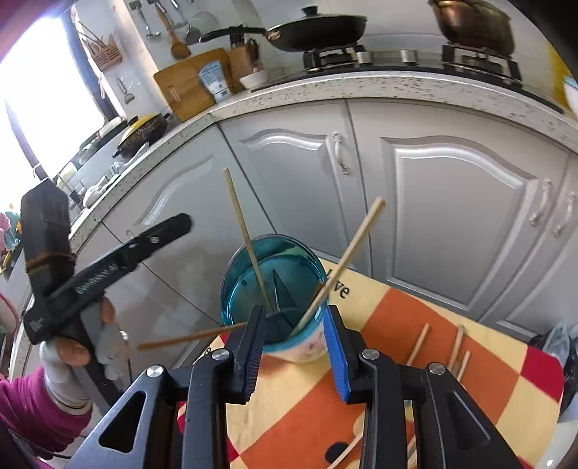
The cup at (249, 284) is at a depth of 10.5 inches.
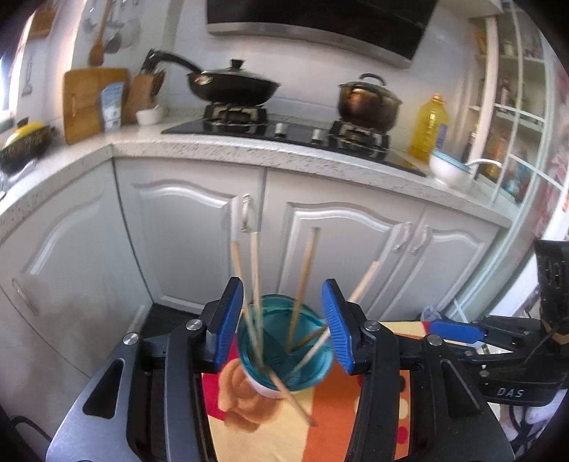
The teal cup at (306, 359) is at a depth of 10.0 inches.
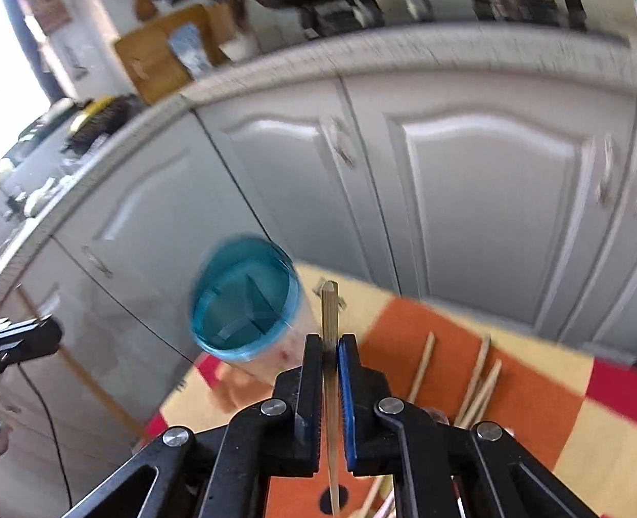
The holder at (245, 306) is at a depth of 13.4 inches.
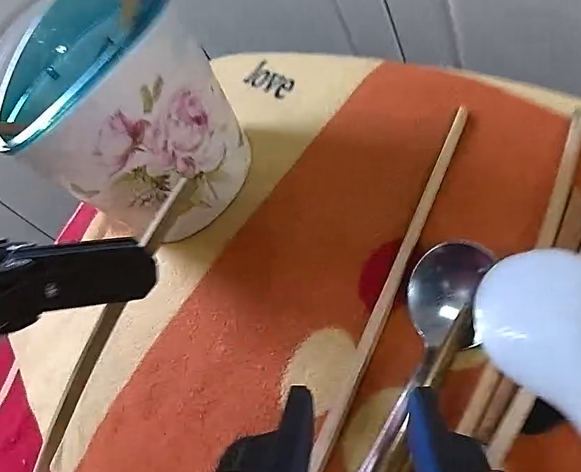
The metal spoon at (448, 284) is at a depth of 6.0 inches.
